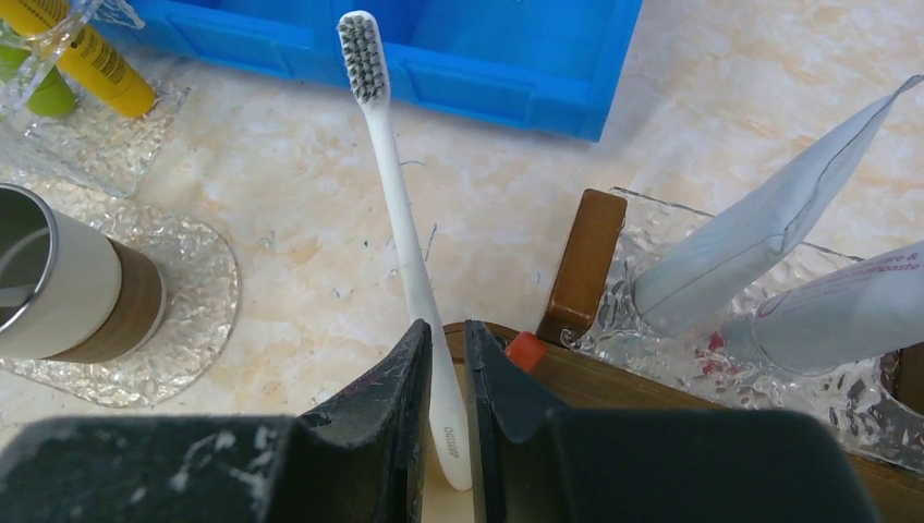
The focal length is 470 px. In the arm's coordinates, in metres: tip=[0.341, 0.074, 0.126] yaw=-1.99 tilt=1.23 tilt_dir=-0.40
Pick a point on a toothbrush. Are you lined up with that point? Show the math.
Toothbrush: at (357, 27)
Spot straight below the gripper: (465, 376)
Offset right in the picture ≈ -0.018 m
Offset up in the picture ≈ 0.059 m
Picture right, in the arm's axes = (cos(yaw), sin(yaw)) = (cos(-1.99), sin(-1.99)) = (-0.407, -0.913)
Picture up, in the arm's axes = (-sin(yaw), cos(yaw)) = (0.913, -0.407)
Move = offset right · picture right + offset up · picture up = -0.018 · (-0.407, -0.913) + 0.059 · (0.913, -0.407) = (0.061, -0.008) m
New position = tip + move = (0.341, 0.074) + (0.061, -0.008) = (0.402, 0.066) m
Distance to move = √(0.061² + (-0.008)²) = 0.062 m
Lined up (within 0.02 m)? 0.062 ≥ 0.02, so no
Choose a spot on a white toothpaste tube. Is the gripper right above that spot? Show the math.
White toothpaste tube: at (845, 318)
Spot straight below the gripper: (465, 376)
Offset right in the picture ≈ 0.120 m
Offset up in the picture ≈ 0.001 m
Picture right, in the arm's axes = (cos(yaw), sin(yaw)) = (cos(-1.99), sin(-1.99)) = (-0.407, -0.913)
Picture up, in the arm's axes = (-sin(yaw), cos(yaw)) = (0.913, -0.407)
Move = offset right · picture right + offset up · picture up = 0.120 · (-0.407, -0.913) + 0.001 · (0.913, -0.407) = (-0.048, -0.110) m
New position = tip + move = (0.341, 0.074) + (-0.048, -0.110) = (0.293, -0.036) m
Distance to move = √((-0.048)² + (-0.110)²) = 0.120 m
Lined up (within 0.02 m)? 0.120 ≥ 0.02, so no
